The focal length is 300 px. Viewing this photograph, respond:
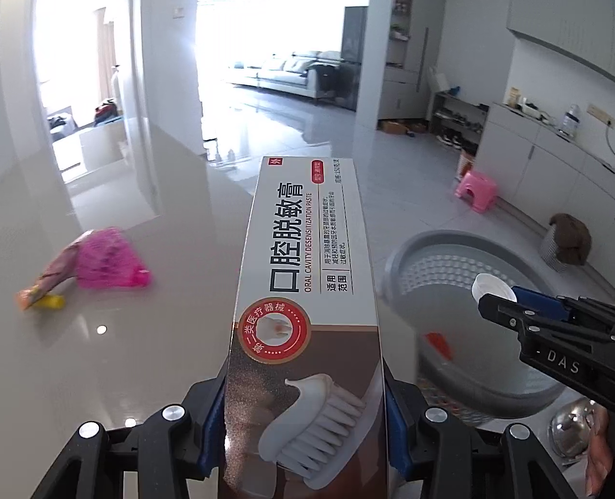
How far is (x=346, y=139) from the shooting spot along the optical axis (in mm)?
2963

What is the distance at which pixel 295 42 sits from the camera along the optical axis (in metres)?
4.51

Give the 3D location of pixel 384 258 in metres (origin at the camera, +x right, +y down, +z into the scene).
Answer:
(0.392, 0.042, 1.475)

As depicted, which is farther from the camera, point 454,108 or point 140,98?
point 454,108

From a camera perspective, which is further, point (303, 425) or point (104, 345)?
point (104, 345)

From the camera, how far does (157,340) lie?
19.9 cm

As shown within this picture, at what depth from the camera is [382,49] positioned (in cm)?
276.6

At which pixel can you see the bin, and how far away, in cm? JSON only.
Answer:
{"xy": [401, 254], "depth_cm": 34.1}

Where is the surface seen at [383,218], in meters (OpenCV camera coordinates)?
(0.467, -0.196, 1.780)

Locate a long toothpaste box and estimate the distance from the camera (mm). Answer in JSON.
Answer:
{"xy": [305, 307], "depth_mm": 102}

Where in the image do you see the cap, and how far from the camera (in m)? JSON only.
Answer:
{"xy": [491, 287], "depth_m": 0.196}

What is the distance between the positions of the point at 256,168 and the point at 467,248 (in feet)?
6.82

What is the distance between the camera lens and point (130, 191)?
384mm

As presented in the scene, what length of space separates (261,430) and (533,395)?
25.5 cm

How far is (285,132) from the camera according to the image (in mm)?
3042

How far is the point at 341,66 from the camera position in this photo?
3.89 m

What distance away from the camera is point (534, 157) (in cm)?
166.7

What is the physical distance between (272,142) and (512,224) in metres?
2.28

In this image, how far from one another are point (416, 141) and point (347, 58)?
1.78m

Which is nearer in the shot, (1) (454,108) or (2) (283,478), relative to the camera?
(2) (283,478)
